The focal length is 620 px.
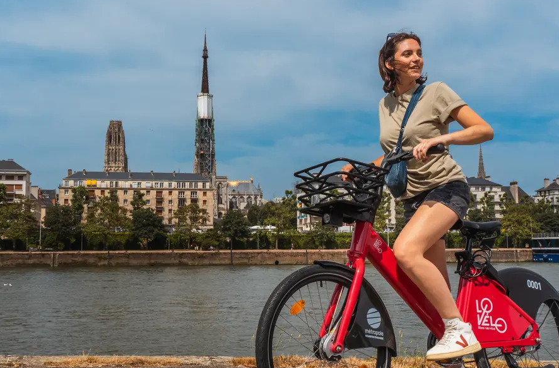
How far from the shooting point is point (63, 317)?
2465 centimetres

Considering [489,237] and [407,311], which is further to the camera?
[407,311]

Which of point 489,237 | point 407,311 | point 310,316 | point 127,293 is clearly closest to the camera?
point 310,316

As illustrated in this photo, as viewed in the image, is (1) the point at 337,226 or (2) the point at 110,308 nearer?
(1) the point at 337,226

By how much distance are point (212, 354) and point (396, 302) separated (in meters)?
14.0

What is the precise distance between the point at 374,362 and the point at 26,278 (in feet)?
176

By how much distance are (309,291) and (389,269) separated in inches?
21.9

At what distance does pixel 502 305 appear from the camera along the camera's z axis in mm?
3873

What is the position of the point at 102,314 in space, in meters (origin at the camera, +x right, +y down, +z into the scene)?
(-7.22, 5.33, 25.28)

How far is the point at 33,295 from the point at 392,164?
35733 millimetres

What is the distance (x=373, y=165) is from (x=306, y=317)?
34.4 inches

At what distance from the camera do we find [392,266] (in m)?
3.47

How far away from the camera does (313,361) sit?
3.29 meters

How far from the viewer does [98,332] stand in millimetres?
19972

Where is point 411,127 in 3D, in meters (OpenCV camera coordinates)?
(0.76, -0.32, 3.58)

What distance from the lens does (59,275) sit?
5624cm

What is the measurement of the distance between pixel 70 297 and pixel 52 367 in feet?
102

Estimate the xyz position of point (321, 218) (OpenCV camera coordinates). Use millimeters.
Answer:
(228, 185, 3385)

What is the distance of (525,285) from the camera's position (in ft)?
13.4

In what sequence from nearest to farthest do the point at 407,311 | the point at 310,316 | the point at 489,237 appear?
the point at 310,316 < the point at 489,237 < the point at 407,311

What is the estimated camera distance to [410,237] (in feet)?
11.0

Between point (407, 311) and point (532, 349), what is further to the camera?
point (407, 311)

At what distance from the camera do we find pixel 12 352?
1582 cm
